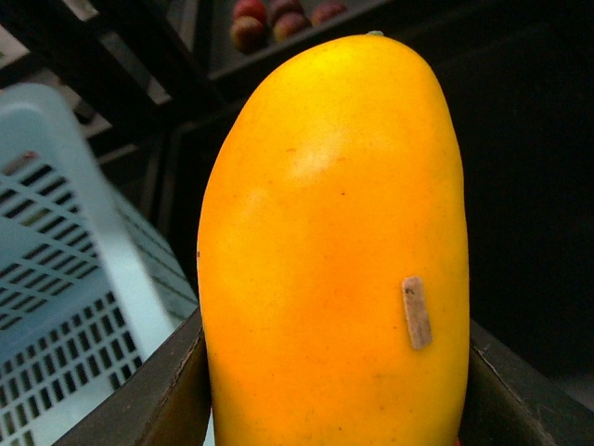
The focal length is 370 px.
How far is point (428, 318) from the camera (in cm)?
6.4
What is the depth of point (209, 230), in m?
0.07
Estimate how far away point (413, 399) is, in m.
0.06
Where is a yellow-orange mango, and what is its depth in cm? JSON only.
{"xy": [334, 241], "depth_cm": 6.4}
